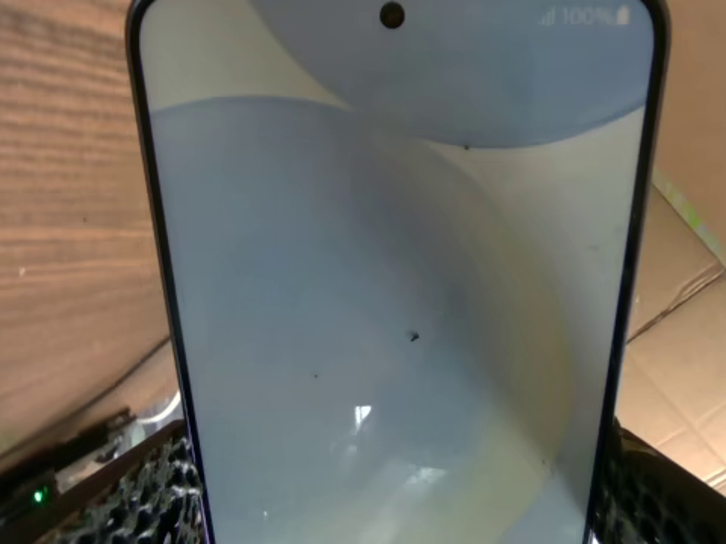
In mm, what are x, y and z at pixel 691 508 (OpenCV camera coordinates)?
(42, 30, 59)

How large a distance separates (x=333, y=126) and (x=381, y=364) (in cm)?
3.7

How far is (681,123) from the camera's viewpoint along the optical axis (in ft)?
1.879

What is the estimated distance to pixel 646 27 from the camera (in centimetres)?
5.9

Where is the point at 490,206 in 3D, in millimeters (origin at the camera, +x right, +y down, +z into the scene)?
(18, -9, 69)

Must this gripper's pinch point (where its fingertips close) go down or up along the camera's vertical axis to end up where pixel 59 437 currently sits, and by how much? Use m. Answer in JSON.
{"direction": "down", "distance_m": 0.137}

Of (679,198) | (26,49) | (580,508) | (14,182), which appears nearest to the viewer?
(580,508)

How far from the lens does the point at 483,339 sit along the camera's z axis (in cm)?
7.6

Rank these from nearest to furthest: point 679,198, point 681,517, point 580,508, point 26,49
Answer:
1. point 681,517
2. point 580,508
3. point 26,49
4. point 679,198

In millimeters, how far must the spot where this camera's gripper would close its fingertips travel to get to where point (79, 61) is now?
155

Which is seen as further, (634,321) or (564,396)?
(634,321)

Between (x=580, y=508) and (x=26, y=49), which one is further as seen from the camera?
(x=26, y=49)

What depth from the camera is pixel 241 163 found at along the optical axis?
72 mm

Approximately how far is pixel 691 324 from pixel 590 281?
2.960 feet

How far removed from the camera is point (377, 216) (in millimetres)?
72

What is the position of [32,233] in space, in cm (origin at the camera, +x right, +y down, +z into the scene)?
(-14.0, -1.6, 22.0)

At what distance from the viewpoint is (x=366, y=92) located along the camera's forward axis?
0.067 meters

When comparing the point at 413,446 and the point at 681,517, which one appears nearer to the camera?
the point at 681,517

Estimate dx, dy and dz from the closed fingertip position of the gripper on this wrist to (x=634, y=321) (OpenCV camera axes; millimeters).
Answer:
(469, 53, 727)

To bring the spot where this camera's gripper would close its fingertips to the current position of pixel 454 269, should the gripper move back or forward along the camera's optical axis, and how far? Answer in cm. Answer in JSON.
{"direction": "back", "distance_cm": 2.2}

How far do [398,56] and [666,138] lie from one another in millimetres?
733

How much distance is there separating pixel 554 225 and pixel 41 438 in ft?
1.834

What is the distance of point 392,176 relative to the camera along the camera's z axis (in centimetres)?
7.0

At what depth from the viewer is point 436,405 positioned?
8.1cm

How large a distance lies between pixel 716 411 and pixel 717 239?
0.307 m

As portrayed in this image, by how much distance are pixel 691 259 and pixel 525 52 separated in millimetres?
898

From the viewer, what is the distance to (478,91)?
0.065 metres
